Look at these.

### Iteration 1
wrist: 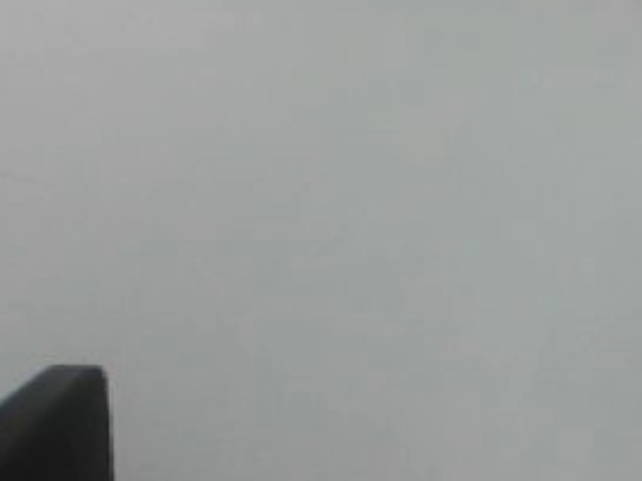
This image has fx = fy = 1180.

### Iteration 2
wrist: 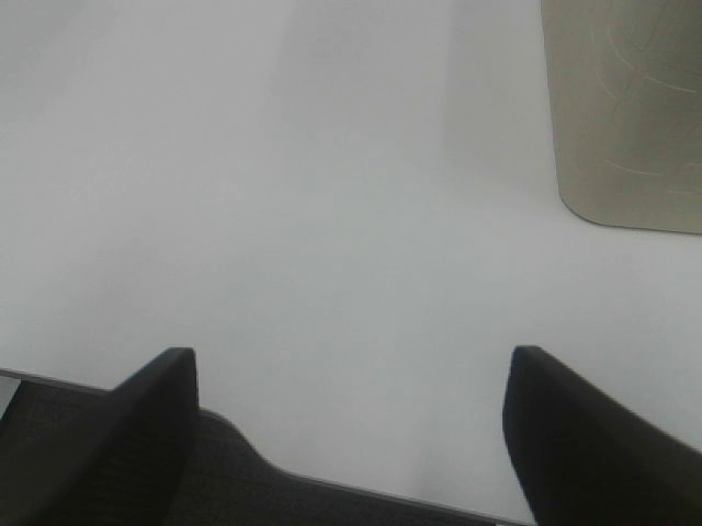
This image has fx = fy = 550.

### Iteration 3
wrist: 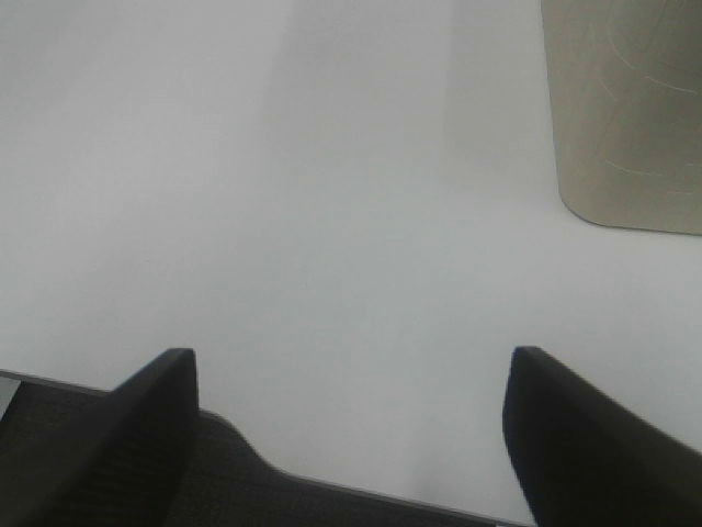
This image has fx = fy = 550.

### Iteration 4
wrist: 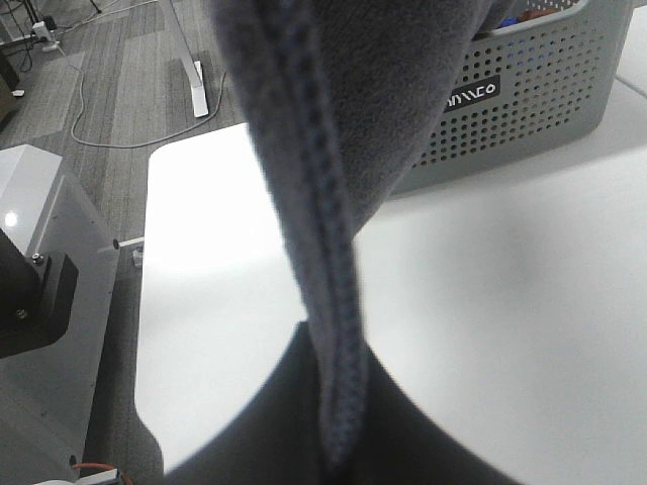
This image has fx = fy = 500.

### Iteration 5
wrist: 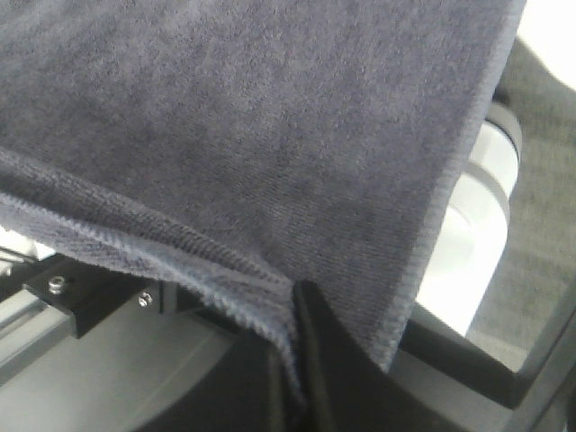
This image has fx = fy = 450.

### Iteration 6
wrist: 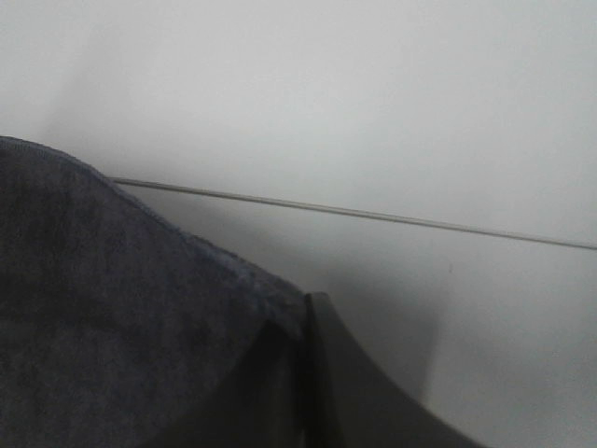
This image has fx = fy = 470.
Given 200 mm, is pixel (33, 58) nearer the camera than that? No
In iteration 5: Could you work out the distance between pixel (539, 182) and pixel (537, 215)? 79 mm
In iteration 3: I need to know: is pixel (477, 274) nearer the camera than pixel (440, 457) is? No
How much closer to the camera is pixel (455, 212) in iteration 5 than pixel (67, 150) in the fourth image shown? 1703 mm
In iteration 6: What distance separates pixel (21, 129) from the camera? 297 mm
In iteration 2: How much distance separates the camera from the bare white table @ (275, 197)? 417 mm
